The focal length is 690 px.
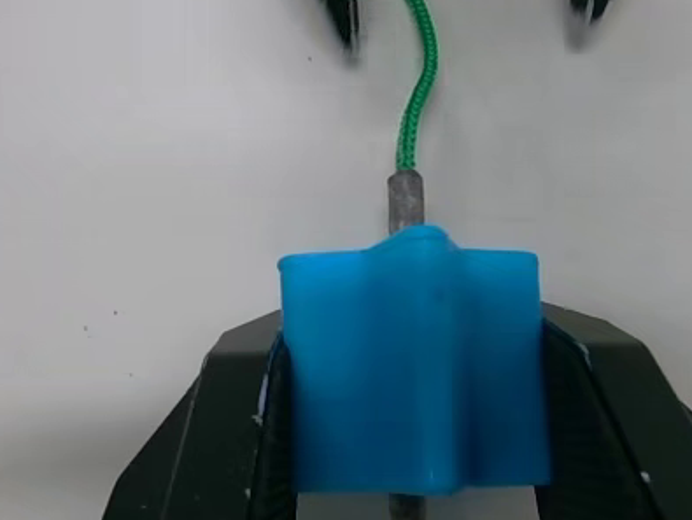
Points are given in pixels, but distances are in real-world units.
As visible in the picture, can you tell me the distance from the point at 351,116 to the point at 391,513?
0.06m

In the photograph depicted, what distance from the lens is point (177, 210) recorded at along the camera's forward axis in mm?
107

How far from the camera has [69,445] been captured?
98 millimetres

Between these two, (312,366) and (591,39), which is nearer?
(312,366)

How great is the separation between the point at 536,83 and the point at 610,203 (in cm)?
2.3

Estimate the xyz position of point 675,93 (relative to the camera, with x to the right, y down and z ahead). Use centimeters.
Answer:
(5.5, -2.8, 11.4)

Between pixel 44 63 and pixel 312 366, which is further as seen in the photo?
pixel 44 63

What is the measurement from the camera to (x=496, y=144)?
110 millimetres

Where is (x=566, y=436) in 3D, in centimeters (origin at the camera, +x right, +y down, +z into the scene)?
(2.4, 1.9, 7.5)

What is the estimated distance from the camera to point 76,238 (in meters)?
0.11

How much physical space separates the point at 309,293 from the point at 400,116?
42 millimetres

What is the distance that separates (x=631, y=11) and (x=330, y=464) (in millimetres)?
92

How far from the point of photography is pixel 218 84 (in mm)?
112

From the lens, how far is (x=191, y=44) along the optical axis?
11.4 cm

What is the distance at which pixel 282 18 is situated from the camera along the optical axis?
11.6cm

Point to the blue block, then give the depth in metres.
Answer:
(414, 368), 0.077 metres

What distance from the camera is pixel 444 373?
0.08 meters
